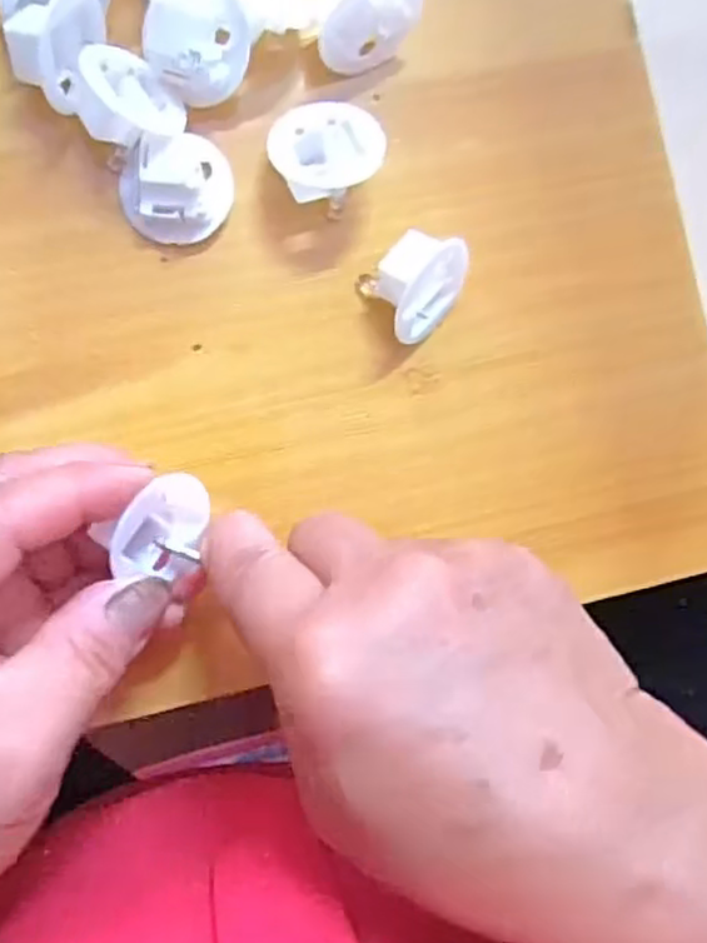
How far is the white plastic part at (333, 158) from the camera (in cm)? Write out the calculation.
Opposite edges: (374, 116), (294, 200)
Physical size ≈ 3.5 cm
Size in pixels = √((374 - 294)² + (200 - 116)²) = 116 px
Focal length ≈ 870 px
Depth = focal length × physical size / size in pixels = 870 × 3.5 / 116 = 26.2 cm
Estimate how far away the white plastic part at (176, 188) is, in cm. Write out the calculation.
Opposite edges: (118, 188), (234, 188)
Physical size ≈ 3.4 cm
Size in pixels = 234 - 118 = 116 px
Depth = focal length × physical size / size in pixels = 870 × 3.4 / 116 = 25.5 cm
